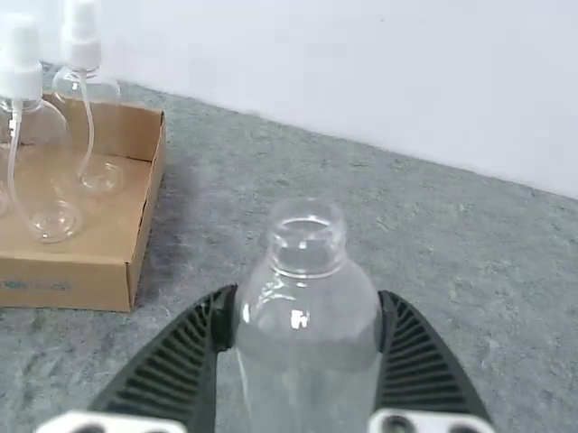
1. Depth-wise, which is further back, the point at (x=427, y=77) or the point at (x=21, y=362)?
The point at (x=427, y=77).
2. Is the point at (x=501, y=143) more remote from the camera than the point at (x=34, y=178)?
Yes.
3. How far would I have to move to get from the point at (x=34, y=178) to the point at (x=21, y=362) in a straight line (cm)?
15.3 centimetres.
